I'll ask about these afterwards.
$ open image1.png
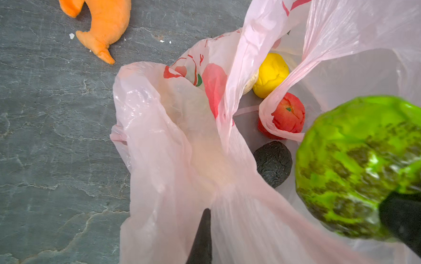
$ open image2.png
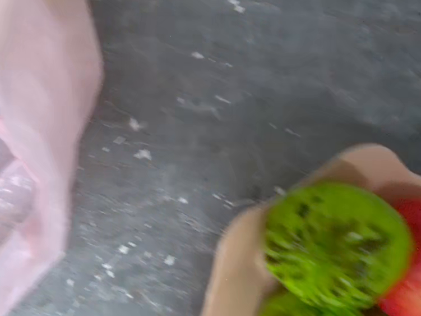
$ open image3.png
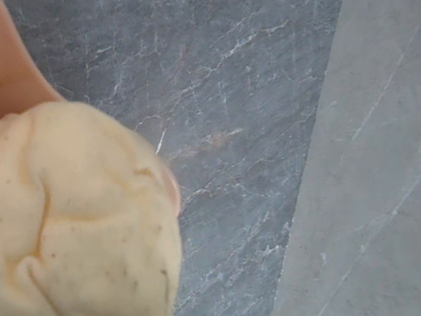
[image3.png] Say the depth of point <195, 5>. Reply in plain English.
Somewhere near 0.206m.
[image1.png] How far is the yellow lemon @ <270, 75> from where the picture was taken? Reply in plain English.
0.257m, roughly.
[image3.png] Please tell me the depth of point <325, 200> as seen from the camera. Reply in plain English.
The camera is 0.394m from point <325, 200>.
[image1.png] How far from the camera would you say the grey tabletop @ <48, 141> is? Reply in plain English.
Roughly 0.196m.
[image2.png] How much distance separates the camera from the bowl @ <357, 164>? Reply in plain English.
0.274m from the camera.
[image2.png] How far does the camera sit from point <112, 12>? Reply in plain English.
0.315m, roughly.
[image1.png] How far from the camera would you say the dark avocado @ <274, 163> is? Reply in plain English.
Around 0.215m.
